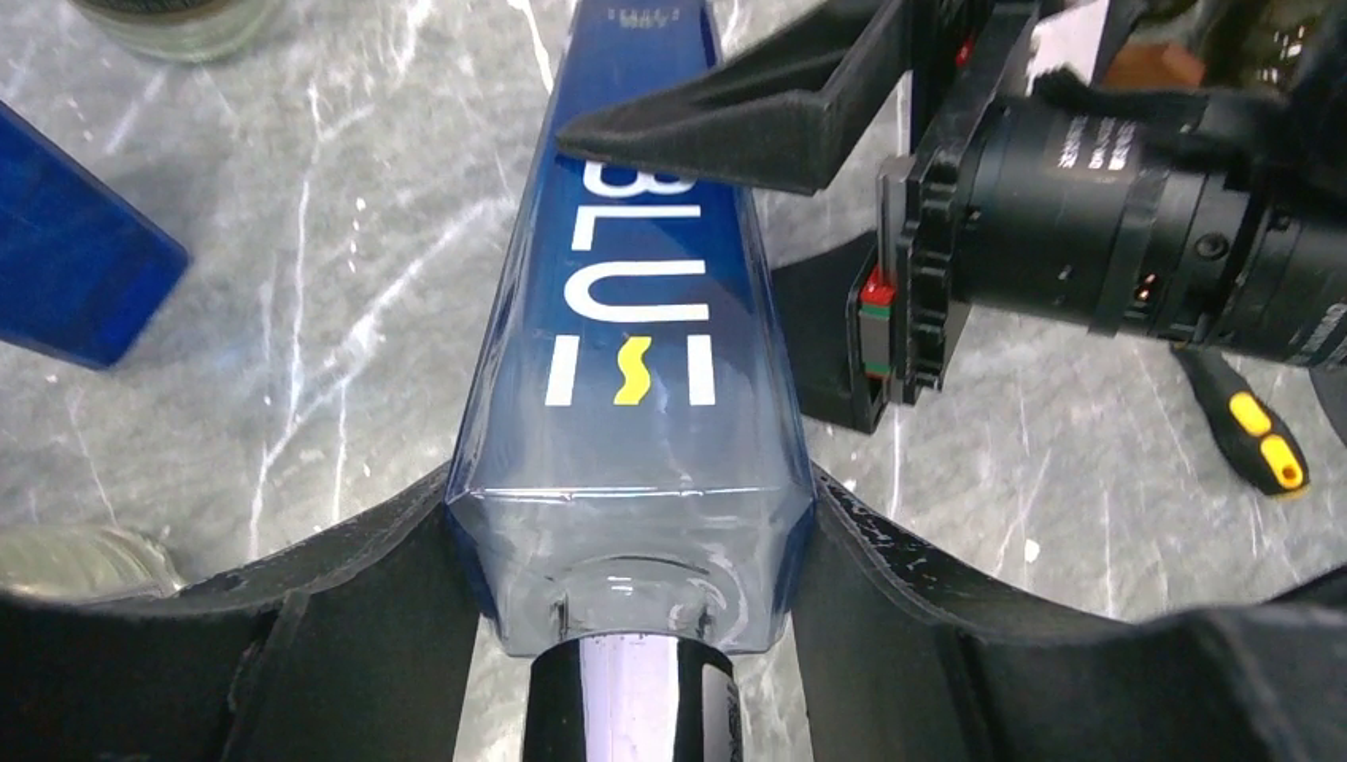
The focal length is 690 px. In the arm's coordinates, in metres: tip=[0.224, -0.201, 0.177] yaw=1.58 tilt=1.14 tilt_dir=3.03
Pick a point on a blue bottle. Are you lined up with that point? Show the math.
Blue bottle: at (91, 262)
Where the gripper would land if lowered vertically: (643, 465)
Gap right in the picture ≈ -0.172 m
Gap up in the picture ≈ 0.077 m
Picture right, in the arm's axes = (cos(yaw), sin(yaw)) = (cos(1.58), sin(1.58)) = (-0.009, 1.000)
Picture up, in the arm's axes = (-sin(yaw), cos(yaw)) = (-1.000, -0.009)
Move = gap right × picture right + gap up × picture up = -0.172 × (-0.009, 1.000) + 0.077 × (-1.000, -0.009) = (-0.075, -0.173) m
Target = tip + move = (0.224, -0.201) + (-0.075, -0.173) = (0.149, -0.374) m
Distance to move = √((-0.075)² + (-0.173)²) = 0.189 m
Lined up (within 0.02 m)? 0.189 ≥ 0.02, so no
